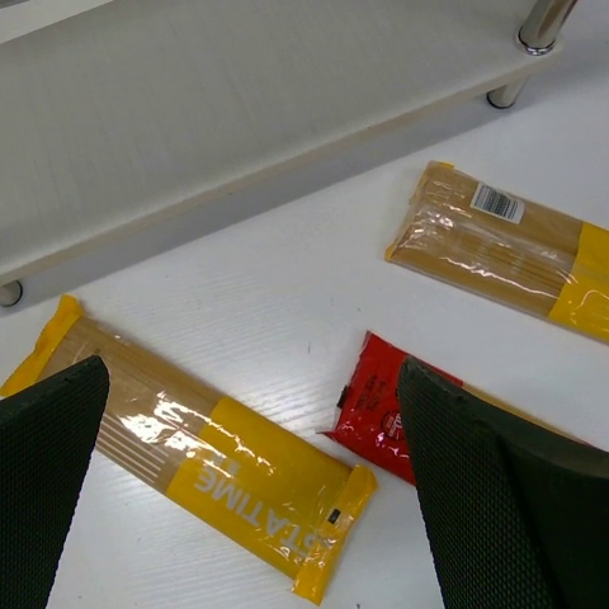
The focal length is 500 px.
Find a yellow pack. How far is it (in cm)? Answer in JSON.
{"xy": [204, 463], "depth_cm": 35.1}
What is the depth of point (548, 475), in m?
0.065
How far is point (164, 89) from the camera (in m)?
0.383
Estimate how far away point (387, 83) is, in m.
0.370
